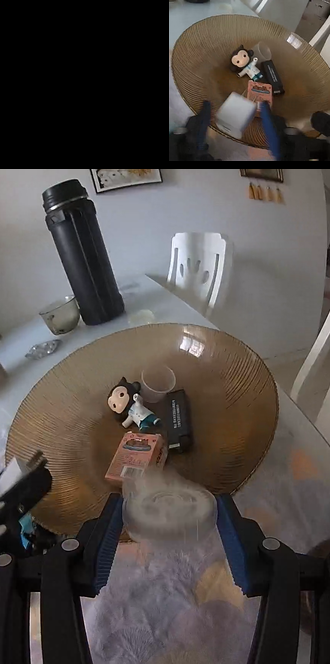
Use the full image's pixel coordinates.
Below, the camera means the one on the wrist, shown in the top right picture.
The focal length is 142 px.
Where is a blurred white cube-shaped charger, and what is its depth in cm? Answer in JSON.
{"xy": [236, 114], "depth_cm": 9.7}
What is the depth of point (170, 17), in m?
0.378
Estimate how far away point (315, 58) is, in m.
0.251
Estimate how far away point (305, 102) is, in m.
0.223
